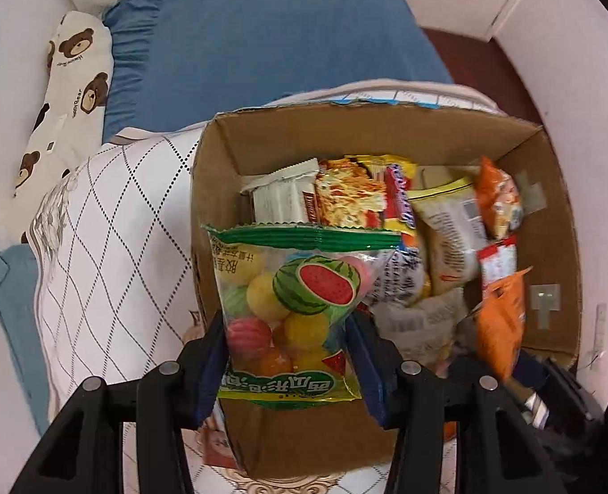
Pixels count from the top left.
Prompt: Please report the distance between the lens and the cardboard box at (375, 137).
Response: 19.0 centimetres

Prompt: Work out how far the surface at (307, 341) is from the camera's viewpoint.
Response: 9.6 centimetres

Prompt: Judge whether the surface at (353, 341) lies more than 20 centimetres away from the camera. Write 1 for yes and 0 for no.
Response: 0

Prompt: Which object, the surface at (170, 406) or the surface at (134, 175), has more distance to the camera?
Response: The surface at (134, 175)

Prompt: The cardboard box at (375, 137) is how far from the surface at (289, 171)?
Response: 7.2 centimetres

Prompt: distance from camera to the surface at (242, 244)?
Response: 9.4 centimetres

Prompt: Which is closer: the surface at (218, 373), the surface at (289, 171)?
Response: The surface at (218, 373)

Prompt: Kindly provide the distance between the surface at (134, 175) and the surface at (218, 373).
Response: 22.4 centimetres

